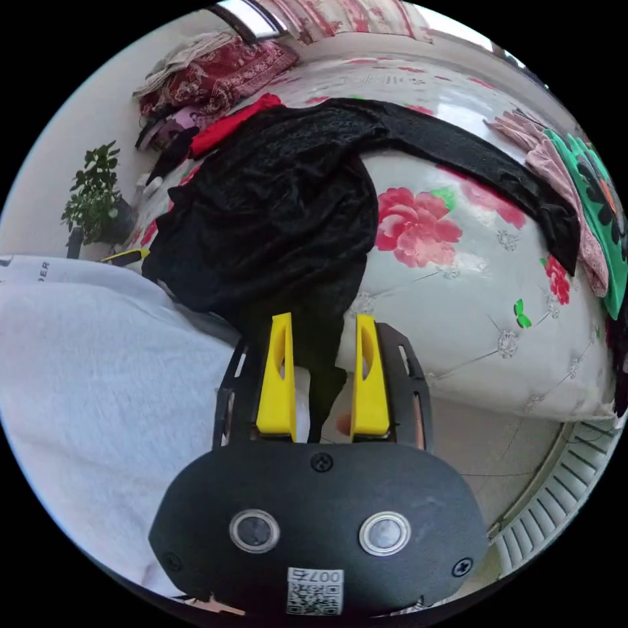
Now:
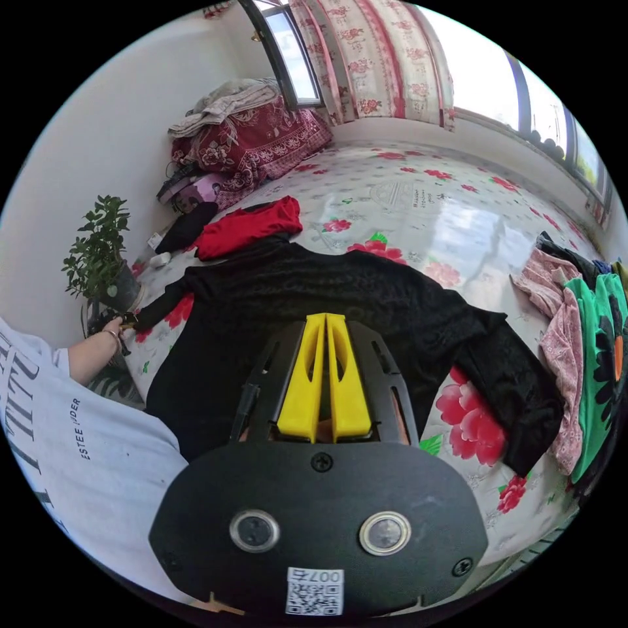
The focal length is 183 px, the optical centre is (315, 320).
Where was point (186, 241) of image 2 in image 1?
[176, 157]
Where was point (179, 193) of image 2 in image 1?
[158, 133]
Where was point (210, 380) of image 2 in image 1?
[219, 211]
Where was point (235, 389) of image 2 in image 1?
[245, 202]
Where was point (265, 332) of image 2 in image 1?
[268, 158]
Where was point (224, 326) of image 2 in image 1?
[229, 174]
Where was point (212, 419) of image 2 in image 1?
[223, 236]
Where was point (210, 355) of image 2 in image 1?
[218, 197]
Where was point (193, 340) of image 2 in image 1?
[200, 200]
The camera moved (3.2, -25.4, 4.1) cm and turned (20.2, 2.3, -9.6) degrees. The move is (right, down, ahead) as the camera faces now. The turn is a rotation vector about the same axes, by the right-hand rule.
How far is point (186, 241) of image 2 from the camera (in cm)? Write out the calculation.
Same point in image 1: (176, 157)
Lens distortion: too large to triangulate
Depth ≈ 64.1 cm
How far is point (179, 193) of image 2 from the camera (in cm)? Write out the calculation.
Same point in image 1: (158, 133)
Lens distortion: too large to triangulate
Depth ≈ 71.2 cm
